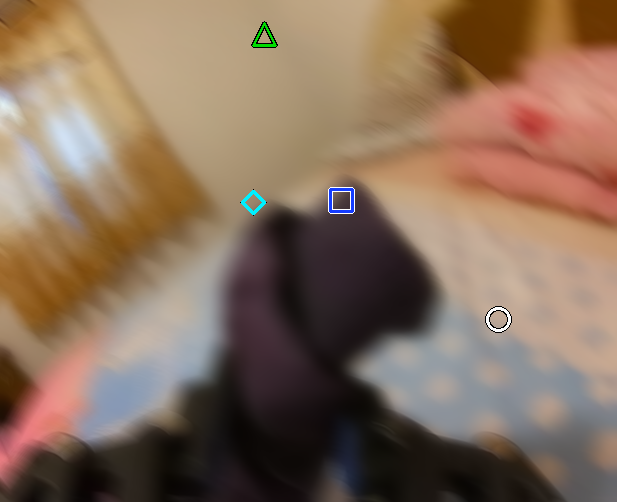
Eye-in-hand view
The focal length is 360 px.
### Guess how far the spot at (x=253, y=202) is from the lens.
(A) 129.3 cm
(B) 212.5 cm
B

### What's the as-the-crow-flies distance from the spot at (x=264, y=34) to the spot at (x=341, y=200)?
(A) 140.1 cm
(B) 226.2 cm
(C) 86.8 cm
B

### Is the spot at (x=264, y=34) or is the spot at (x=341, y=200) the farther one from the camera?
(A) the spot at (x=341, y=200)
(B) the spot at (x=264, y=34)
B

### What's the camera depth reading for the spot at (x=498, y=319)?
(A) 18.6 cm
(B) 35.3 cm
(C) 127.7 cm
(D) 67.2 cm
B

